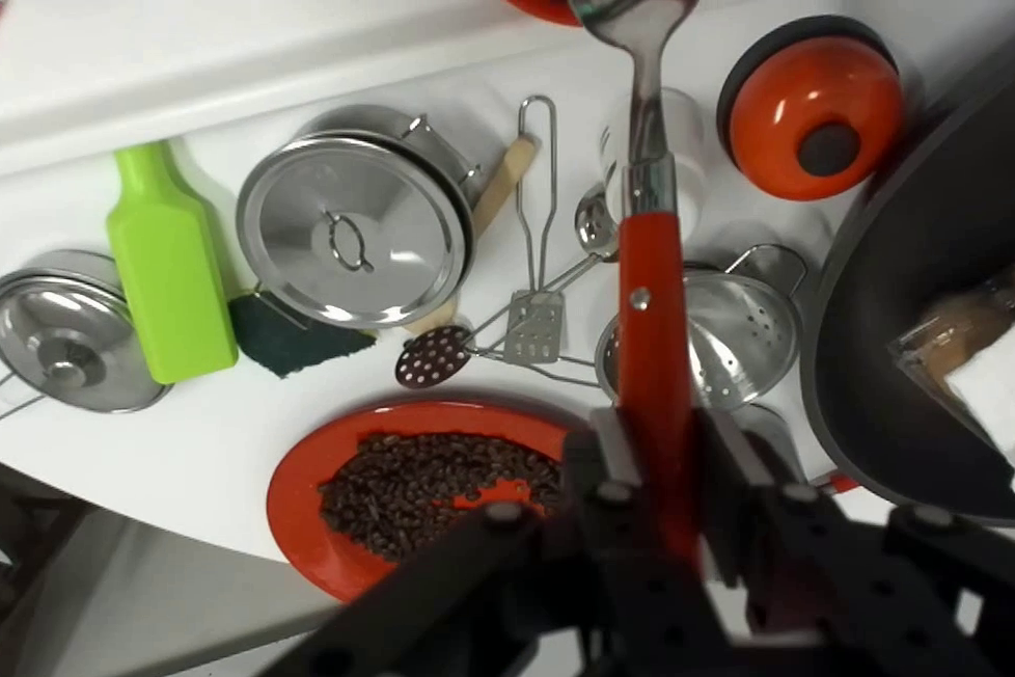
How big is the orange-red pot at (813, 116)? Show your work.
Physical size ≈ 6.9 cm
Edge pixels: (761, 39), (864, 177)
Apparent size = √((864 - 761)² + (177 - 39)²) = 172 px
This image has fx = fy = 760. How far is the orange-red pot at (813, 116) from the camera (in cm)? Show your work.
Distance from the camera = focal length × physical size / apparent size = 760 × 6.9 / 172 = 30.5 cm
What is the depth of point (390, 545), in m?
0.560
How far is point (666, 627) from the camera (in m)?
0.090
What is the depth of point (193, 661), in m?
1.185
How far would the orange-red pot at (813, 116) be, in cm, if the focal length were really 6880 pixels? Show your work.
Distance from the camera = focal length × physical size / apparent size = 6880 × 6.9 / 172 = 276.0 cm
